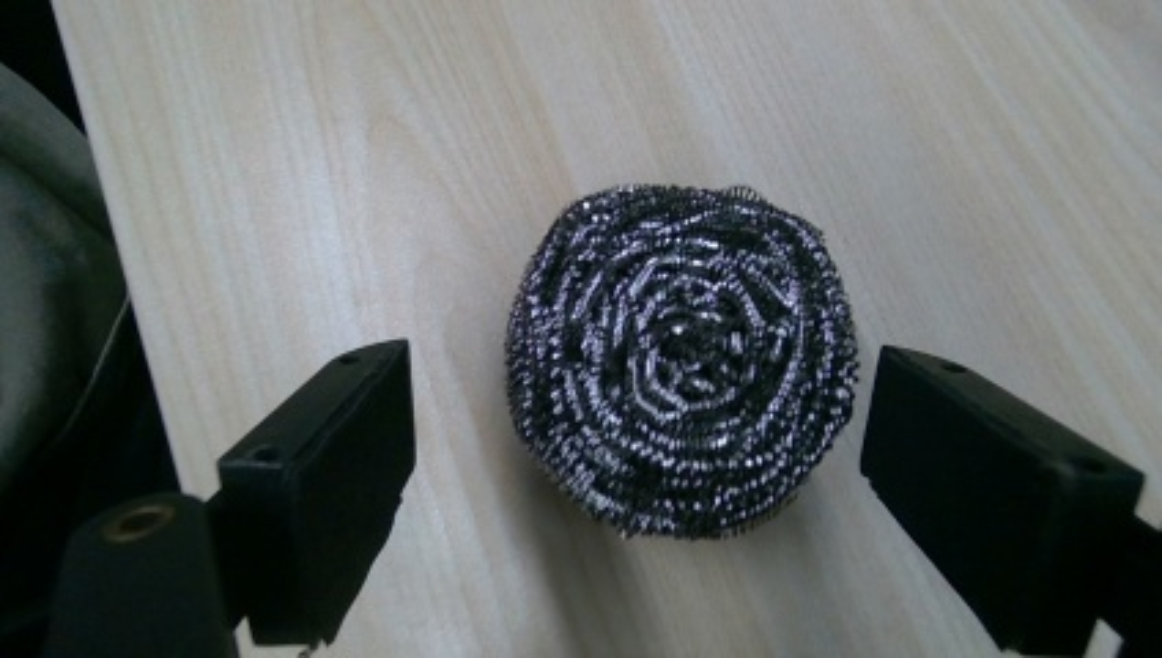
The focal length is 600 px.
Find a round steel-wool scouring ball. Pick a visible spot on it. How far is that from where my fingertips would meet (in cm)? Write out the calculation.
Where the fingertips would meet: at (627, 363), depth ≈ 11.2 cm
Round steel-wool scouring ball: at (681, 349), depth ≈ 8.9 cm
Ahead = object depth - fingertip depth = 8.9 - 11.2 = -2.3 cm
Right of the fingertips ≈ 0.6 cm
Down from the fingertips ≈ -0.3 cm
Total distance = sqrt(ahead^2 + right^2 + down^2) = sqrt((-2.3)^2 + 0.6^2 + (-0.3)^2) = 2.4 cm
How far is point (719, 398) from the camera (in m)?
0.087
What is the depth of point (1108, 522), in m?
0.061
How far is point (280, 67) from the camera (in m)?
0.145
